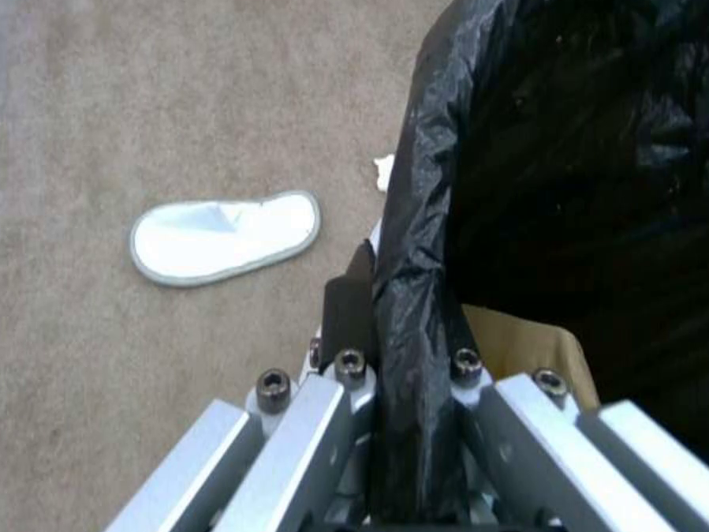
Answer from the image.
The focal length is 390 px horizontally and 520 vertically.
### Distance of the spot at pixel (197, 223) relative to the spot at pixel (289, 355)? Use mm. Leave out the unit.
199

### The spot at pixel (197, 223) is how far from the camera? Use mm. Leave out the unit.
555

### Along the viewing direction, how far away is the spot at pixel (119, 80)? Use mm. Leave out the unit.
702

